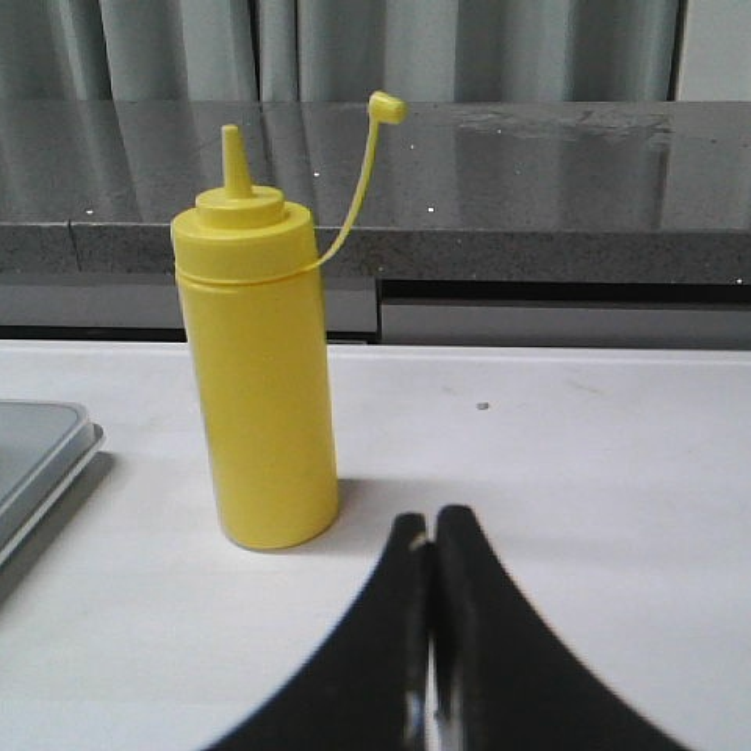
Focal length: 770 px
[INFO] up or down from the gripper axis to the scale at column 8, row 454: Down.
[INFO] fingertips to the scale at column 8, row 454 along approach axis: 26.5cm.
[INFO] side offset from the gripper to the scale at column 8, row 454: 22.8cm to the left.
